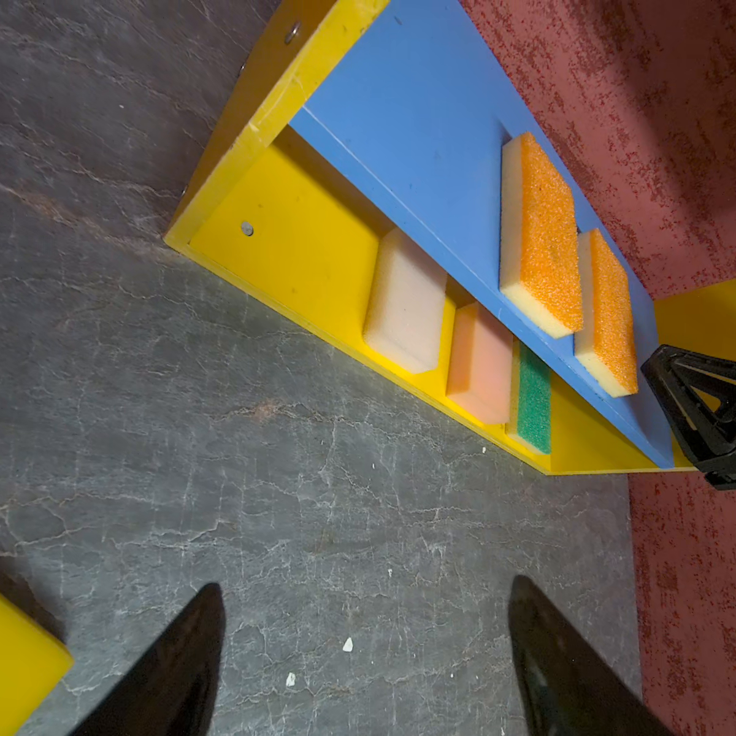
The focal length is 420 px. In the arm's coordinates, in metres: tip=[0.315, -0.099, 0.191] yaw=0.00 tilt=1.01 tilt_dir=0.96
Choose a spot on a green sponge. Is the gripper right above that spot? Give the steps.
Green sponge: at (529, 427)
Where the gripper would land: (131, 549)
Error right in the picture ≈ 0.389 m
Error up in the picture ≈ 0.097 m
Picture right, in the arm's axes = (cos(yaw), sin(yaw)) = (cos(0.00), sin(0.00)) = (1.000, 0.000)
Picture up, in the arm's axes = (-sin(yaw), cos(yaw)) = (0.000, 1.000)
Move = error right × picture right + error up × picture up = 0.389 × (1.000, 0.000) + 0.097 × (0.000, 1.000) = (0.389, 0.097) m
Target = tip + move = (0.315, -0.099) + (0.389, 0.097) = (0.704, -0.002) m
Length of the move = √(0.389² + 0.097²) = 0.401 m
Lined up (within 0.02 m)? 0.401 ≥ 0.02, so no
